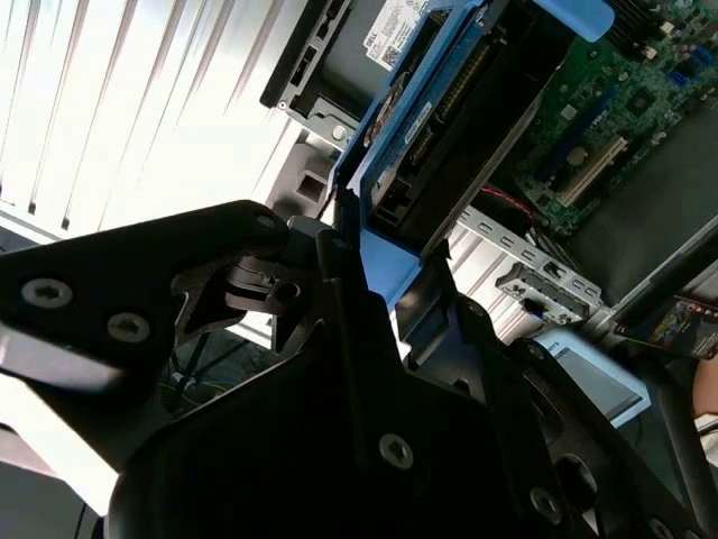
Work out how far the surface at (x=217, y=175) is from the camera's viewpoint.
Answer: 0.500 metres
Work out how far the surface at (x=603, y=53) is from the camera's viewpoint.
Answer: 0.412 metres
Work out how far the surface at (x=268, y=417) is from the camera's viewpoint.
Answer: 0.068 metres
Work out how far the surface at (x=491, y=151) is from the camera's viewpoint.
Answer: 0.127 metres
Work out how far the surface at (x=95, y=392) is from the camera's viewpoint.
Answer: 0.064 metres
